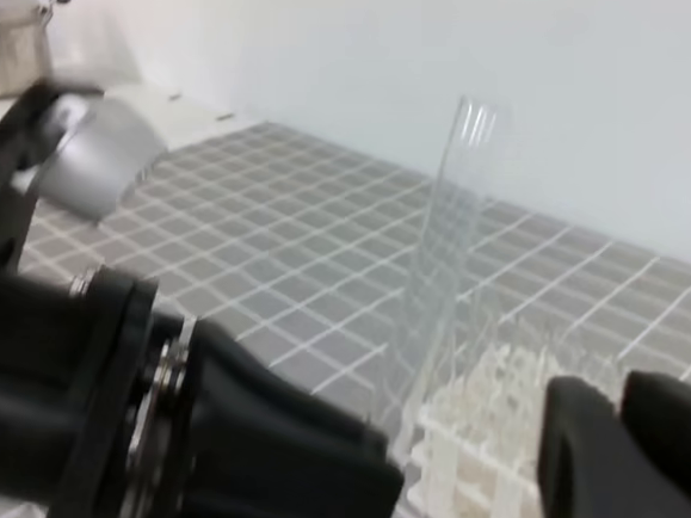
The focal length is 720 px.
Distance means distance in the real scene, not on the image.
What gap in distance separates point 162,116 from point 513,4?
22.33 inches

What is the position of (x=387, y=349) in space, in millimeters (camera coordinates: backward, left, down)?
(-584, -34, 73)

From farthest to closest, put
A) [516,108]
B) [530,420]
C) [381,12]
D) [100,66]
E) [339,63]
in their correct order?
[100,66], [339,63], [381,12], [516,108], [530,420]

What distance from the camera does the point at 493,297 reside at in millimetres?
661

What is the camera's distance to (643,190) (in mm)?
741

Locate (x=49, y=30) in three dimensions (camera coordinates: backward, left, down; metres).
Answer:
(-1.449, 0.585, -0.452)

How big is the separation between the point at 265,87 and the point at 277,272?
46.8cm

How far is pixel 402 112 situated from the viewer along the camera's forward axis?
0.914m

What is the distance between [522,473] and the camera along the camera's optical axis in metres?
0.378

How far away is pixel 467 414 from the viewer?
0.415 m

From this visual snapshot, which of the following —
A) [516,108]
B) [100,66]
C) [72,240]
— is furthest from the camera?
[100,66]

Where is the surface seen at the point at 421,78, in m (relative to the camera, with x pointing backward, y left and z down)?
(-0.874, -0.091, -0.215)

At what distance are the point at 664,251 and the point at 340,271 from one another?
0.332m

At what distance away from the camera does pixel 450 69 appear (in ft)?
2.767

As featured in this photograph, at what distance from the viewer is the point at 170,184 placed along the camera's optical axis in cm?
87.4

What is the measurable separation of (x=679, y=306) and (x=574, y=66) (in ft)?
0.851

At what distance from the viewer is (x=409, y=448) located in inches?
18.96

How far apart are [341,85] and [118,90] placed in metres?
0.473

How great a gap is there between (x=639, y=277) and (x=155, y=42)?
878mm

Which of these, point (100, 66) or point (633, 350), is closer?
point (633, 350)

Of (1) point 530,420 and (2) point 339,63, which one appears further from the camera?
(2) point 339,63

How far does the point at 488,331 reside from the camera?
61.3 cm

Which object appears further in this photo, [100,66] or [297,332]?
[100,66]
